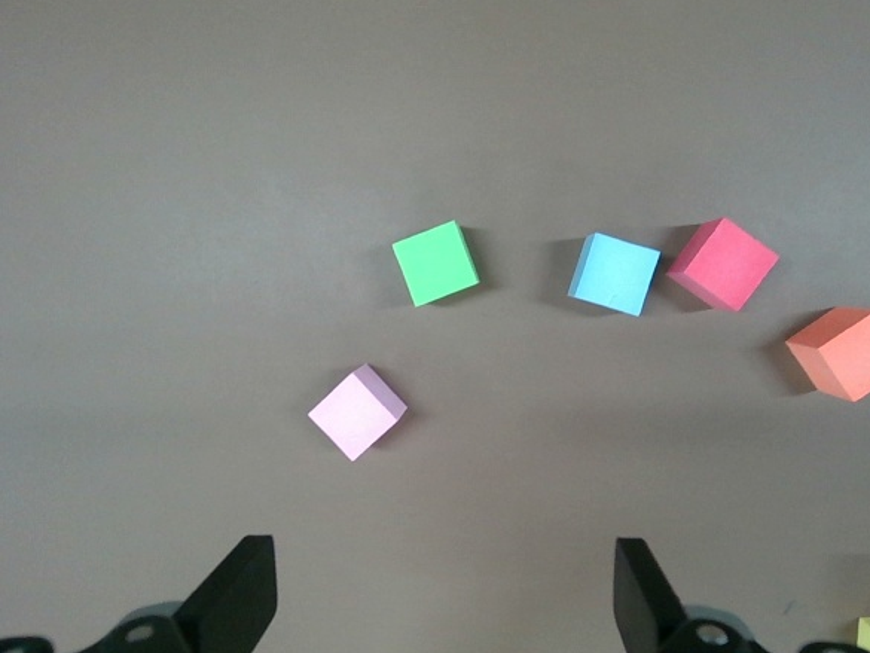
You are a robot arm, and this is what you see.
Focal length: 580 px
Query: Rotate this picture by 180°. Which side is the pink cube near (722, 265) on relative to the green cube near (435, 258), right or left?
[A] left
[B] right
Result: [A] left
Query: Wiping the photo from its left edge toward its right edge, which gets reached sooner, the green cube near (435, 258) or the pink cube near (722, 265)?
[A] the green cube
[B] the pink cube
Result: [A] the green cube
